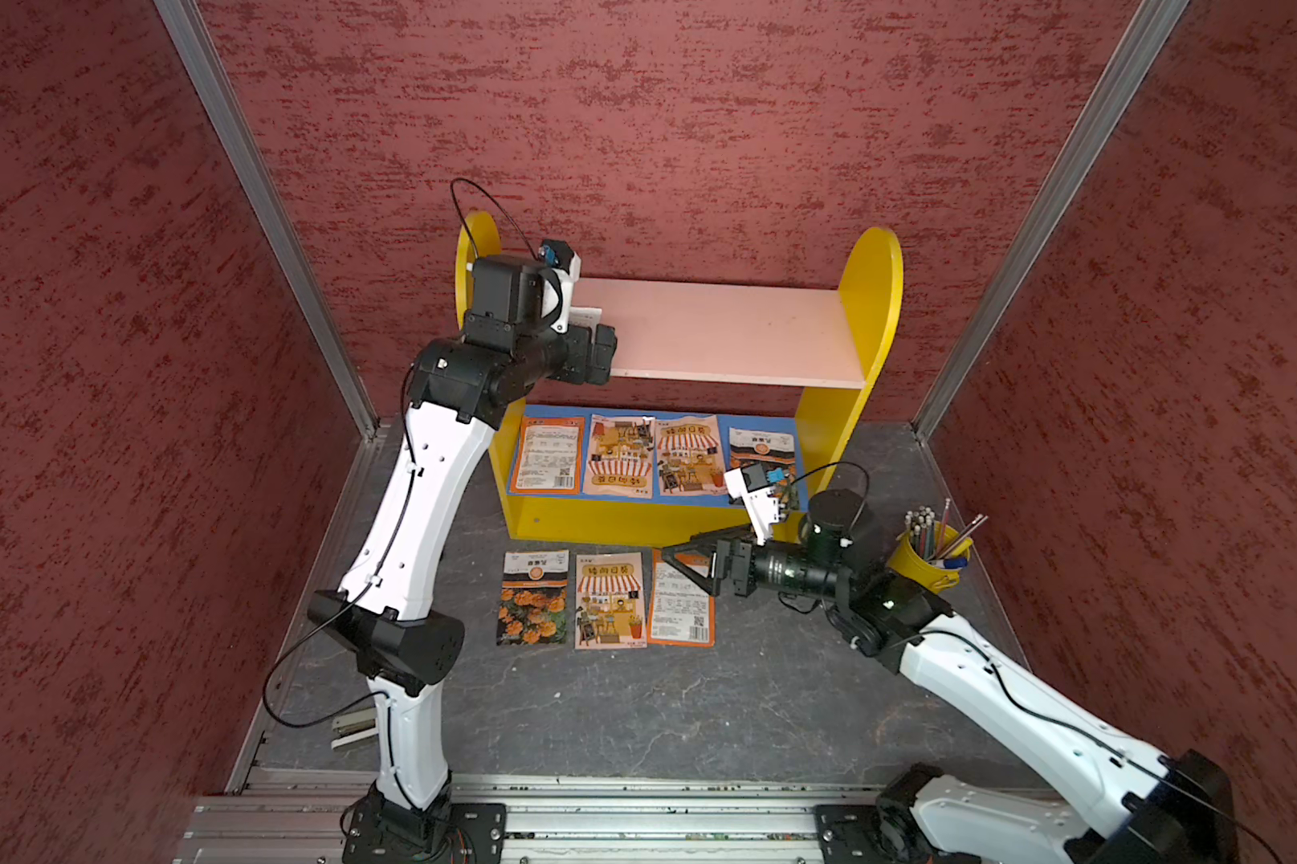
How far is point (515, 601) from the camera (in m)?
0.970
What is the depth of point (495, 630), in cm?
93.8
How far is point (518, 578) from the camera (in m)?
0.991
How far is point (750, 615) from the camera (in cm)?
96.2
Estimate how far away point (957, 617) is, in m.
0.538
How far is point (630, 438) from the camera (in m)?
1.007
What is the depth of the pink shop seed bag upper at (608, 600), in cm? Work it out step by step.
Edges: (573, 600), (644, 600)
Actual span: about 11.8 cm
Apparent span = 644 - 573 = 71 px
Focal length: about 580 px
Depth = focal length * actual span / apparent span = 580 * 11.8 / 71 = 96.4 cm
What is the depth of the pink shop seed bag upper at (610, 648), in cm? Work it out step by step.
Edges: (573, 649), (646, 647)
Actual span: about 11.5 cm
Apparent span = sqrt((646 - 573)^2 + (649 - 647)^2) = 73 px
Depth = focal length * actual span / apparent span = 580 * 11.5 / 73 = 91.4 cm
